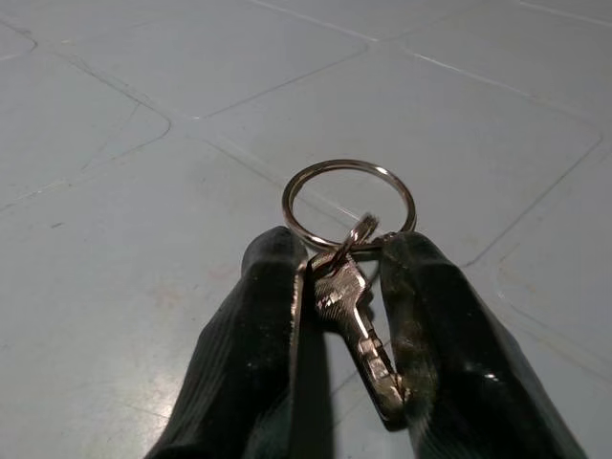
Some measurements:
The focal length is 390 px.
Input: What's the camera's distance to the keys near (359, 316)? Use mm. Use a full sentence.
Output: From the lens, the keys near (359, 316) is about 92 mm away.
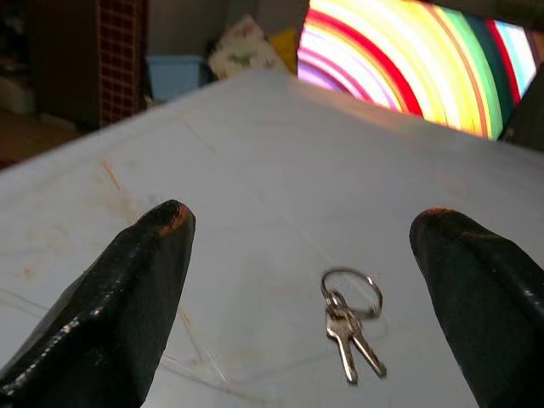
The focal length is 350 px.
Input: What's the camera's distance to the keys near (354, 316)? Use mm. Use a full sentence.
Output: From the lens, the keys near (354, 316) is about 196 mm away.
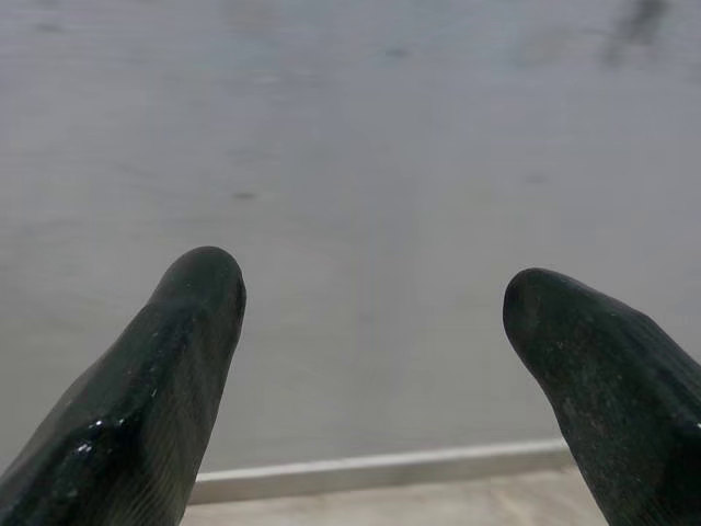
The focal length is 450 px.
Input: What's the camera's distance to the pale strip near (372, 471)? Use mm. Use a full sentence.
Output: From the lens, the pale strip near (372, 471) is about 912 mm away.
